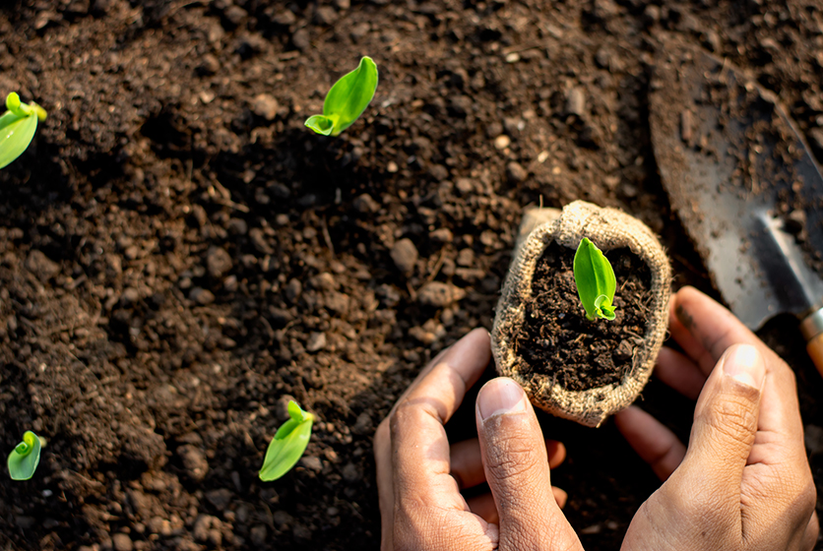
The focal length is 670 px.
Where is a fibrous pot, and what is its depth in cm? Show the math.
Position in the image: (562, 323)
Edge pixels: (570, 417), (592, 205)
Span in the image = √((592 − 570)² + (417 − 205)²) = 213 px
True span ≈ 7.1 cm
Distance from the camera = focal length × true span ÷ span in the image = 670 × 7.1 ÷ 213 = 22.3 cm
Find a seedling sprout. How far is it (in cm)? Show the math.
Position in the image: (595, 280)
Edge pixels: (584, 237), (602, 319)
Span in the image = √((602 − 584)² + (319 − 237)²) = 84 px
True span ≈ 2.5 cm
Distance from the camera = focal length × true span ÷ span in the image = 670 × 2.5 ÷ 84 = 19.9 cm
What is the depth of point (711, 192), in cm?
27.8
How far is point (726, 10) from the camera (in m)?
0.298
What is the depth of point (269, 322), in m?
0.267
